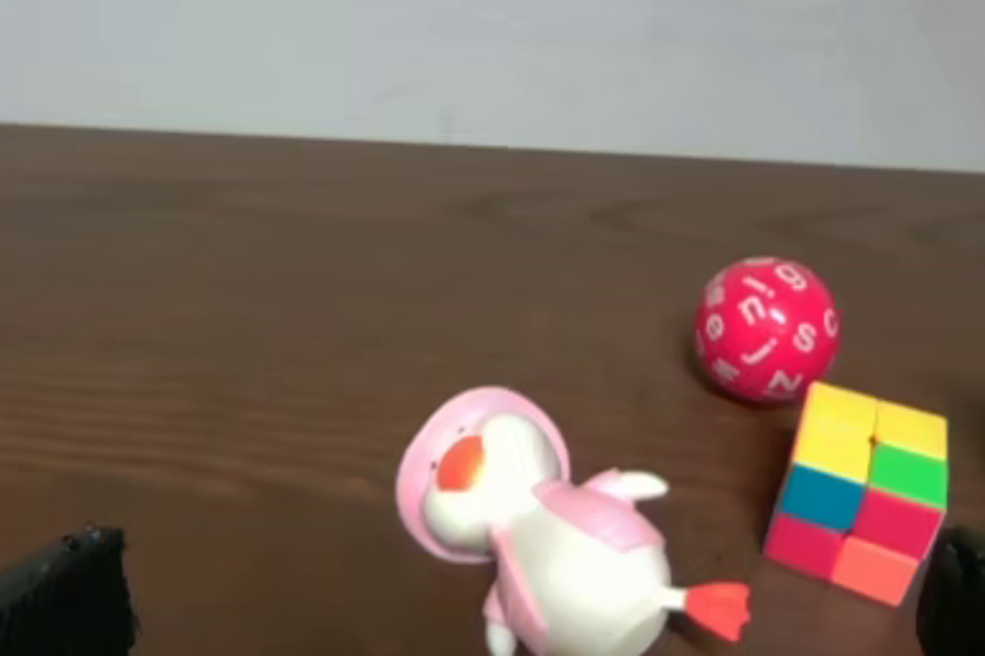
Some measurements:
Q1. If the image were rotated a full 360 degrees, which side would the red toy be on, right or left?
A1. right

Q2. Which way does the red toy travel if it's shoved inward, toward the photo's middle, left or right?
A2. left

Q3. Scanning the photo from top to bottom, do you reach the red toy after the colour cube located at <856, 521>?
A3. no

